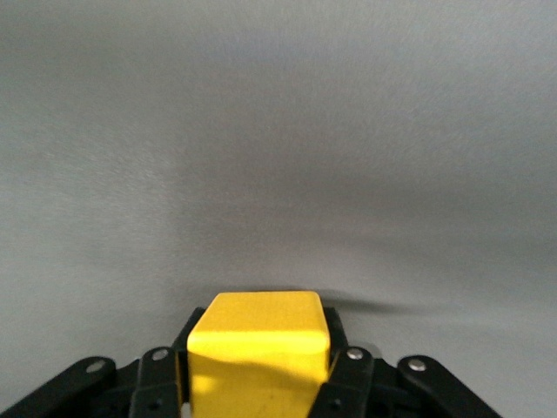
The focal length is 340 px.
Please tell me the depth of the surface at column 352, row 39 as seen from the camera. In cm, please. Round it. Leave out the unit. 17
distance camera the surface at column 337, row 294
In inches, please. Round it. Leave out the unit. 7
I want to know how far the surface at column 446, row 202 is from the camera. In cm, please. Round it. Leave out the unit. 18
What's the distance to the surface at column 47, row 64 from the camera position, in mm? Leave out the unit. 178
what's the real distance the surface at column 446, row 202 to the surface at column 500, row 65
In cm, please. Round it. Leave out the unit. 8
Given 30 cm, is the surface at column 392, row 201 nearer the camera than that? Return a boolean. true
